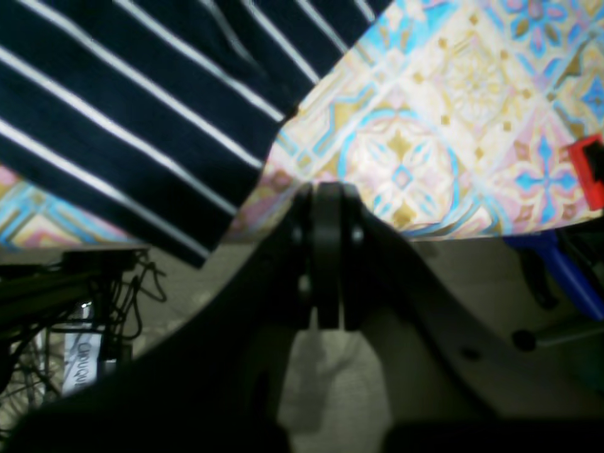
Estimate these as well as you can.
### How far does the point near (119, 94) lie from the point of view of this shot in centimeters? Round it. Number only.
18

### Does point (480, 280) sit beyond the 60cm mark from the camera?
yes

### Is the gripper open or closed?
The gripper looks closed, with its dark fingertips together or nearly so.

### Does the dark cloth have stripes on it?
Yes, white stripes.

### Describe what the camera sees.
A dark cloth with white stripes lies on a surface covered in a colorful, ornate tile pattern, with the blurry black gripper in front. Below the edge of the surface is a grayish floor, with a black wire-like object at the left and blue and black objects at the right. Part of a red object shows at the right edge.

